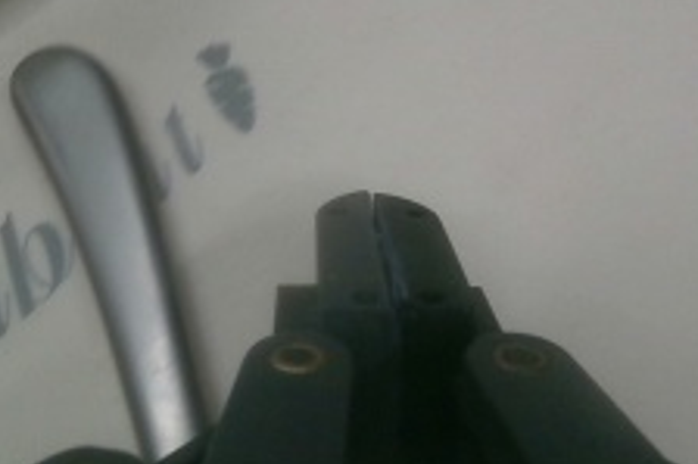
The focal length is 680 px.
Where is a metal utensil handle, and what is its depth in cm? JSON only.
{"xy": [63, 91], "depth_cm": 12.6}
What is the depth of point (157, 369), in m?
0.110
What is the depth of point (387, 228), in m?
0.091
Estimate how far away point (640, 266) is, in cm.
11.9
